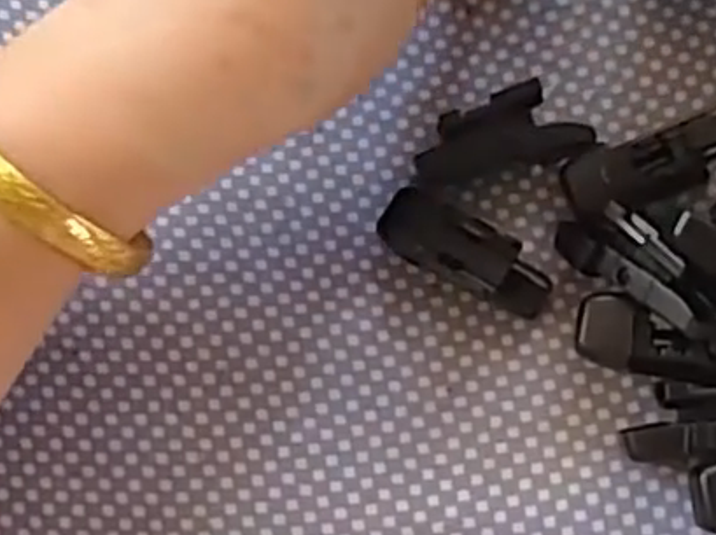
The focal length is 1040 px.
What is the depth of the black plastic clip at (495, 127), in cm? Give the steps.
Edge pixels: (426, 181), (574, 122)
Real size ≈ 4.2 cm
Size in pixels = √((574 − 426)² + (181 − 122)²) = 159 px
Distance from the camera = focal length × real size / size in pixels = 1040 × 4.2 / 159 = 27.5 cm
